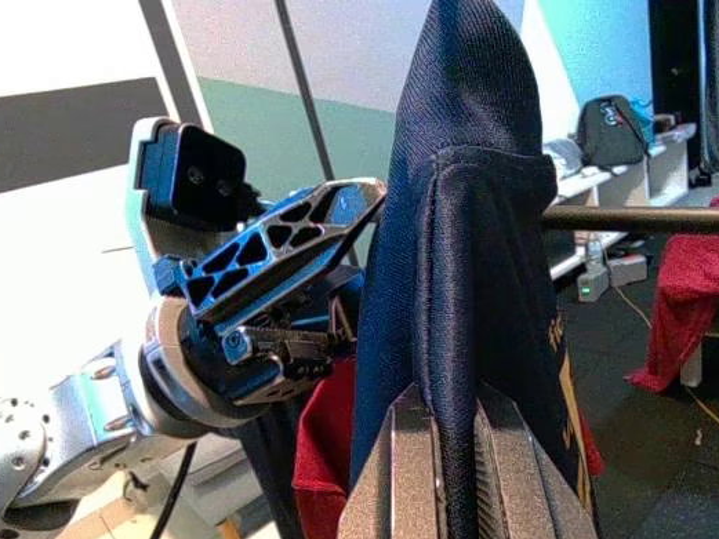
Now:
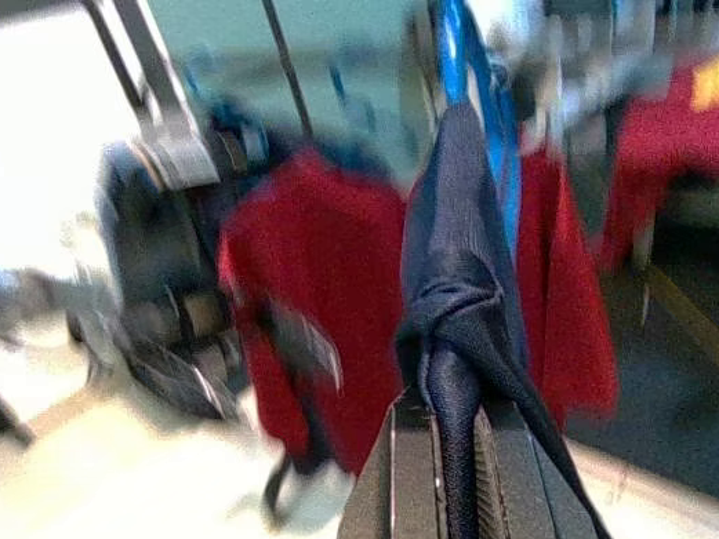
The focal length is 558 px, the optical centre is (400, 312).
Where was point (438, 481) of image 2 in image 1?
on the gripper
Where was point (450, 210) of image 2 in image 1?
moved
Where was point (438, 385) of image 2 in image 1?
on the gripper
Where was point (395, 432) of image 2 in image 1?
on the gripper
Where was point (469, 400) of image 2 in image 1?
on the gripper
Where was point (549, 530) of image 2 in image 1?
on the gripper
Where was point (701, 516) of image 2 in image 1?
out of view
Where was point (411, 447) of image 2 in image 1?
on the gripper
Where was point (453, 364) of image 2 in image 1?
on the gripper
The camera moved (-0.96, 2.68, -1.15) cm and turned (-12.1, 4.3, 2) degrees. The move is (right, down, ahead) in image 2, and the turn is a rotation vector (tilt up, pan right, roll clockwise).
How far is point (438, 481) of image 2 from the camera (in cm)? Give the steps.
In image 1: it moves with the camera, so can't triangulate
Depth by eye ≈ 7.4 cm
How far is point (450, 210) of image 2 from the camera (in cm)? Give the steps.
In image 1: it moved, so can't triangulate
Depth by eye ≈ 13.0 cm
